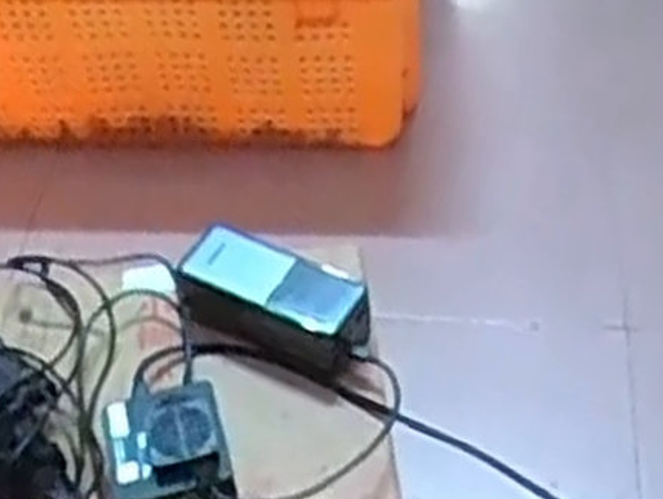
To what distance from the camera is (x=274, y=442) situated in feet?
2.689

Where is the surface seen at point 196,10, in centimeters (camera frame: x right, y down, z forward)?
(-13.2, -23.3, 119.5)

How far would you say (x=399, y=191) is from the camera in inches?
54.48

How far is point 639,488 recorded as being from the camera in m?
1.032

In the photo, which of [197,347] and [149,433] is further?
[197,347]

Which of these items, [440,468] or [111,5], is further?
[111,5]

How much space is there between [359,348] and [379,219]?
1.880 ft

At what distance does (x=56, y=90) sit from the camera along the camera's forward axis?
1.277m

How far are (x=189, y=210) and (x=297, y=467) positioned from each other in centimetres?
63.9

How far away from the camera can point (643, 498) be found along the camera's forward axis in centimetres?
102.6

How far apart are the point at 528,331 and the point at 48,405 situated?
0.534 meters

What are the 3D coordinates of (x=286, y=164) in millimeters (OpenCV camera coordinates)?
(-48, -92, 1325)

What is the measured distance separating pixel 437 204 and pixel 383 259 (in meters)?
0.232

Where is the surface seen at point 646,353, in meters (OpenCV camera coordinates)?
(0.339, 0.112, 1.313)

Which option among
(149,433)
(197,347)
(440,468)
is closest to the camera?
(149,433)

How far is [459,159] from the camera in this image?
1455 mm

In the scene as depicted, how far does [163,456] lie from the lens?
74.7cm

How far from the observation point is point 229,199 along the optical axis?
1.388m

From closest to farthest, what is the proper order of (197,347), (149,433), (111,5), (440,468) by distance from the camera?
(149,433)
(197,347)
(440,468)
(111,5)

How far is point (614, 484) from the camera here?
1.026m

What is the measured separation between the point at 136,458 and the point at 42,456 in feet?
0.205

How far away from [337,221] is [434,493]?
460mm
